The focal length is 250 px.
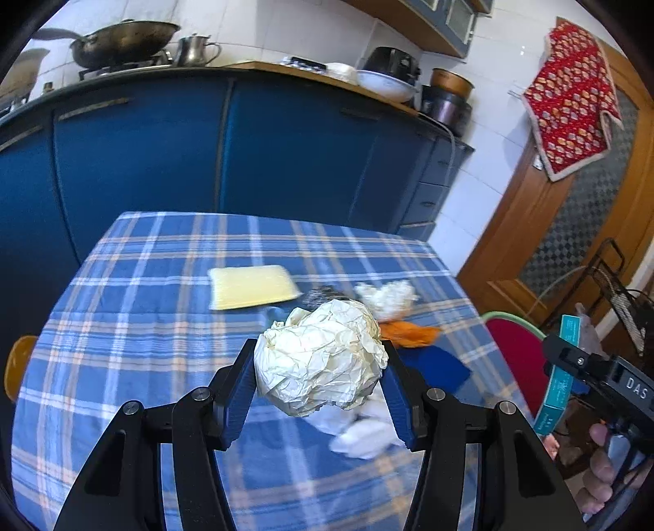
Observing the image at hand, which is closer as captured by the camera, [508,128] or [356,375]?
[356,375]

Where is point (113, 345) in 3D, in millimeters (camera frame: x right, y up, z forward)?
(-194, -62, 171)

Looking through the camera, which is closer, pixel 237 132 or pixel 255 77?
pixel 255 77

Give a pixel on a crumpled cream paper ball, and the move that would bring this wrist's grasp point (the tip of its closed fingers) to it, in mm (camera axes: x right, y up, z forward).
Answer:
(323, 360), offset (1, 5, -41)

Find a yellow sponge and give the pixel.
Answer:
(254, 286)

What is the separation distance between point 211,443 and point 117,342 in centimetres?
19.4

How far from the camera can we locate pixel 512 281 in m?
1.05

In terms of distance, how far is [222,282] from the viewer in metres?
0.24

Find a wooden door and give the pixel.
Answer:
(572, 229)

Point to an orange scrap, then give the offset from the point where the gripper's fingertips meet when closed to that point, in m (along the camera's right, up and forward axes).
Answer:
(409, 333), offset (0.083, -0.016, 0.094)

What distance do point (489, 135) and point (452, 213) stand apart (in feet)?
1.71

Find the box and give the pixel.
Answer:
(560, 376)

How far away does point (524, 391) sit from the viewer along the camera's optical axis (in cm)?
37.6

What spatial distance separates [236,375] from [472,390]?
0.858 ft

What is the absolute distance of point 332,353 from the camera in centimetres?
9.2

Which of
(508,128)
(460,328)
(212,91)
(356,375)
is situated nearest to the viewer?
(356,375)

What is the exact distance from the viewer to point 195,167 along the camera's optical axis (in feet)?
1.50

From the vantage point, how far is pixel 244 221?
0.37m

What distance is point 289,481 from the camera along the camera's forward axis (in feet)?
0.45

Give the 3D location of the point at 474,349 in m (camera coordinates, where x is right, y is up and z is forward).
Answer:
(0.200, -0.091, 0.276)

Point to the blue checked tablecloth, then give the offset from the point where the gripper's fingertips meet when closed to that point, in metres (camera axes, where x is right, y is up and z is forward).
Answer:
(135, 311), offset (-0.190, 0.002, 0.075)

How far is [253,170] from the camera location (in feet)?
1.80

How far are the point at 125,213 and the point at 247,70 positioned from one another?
13.93 inches
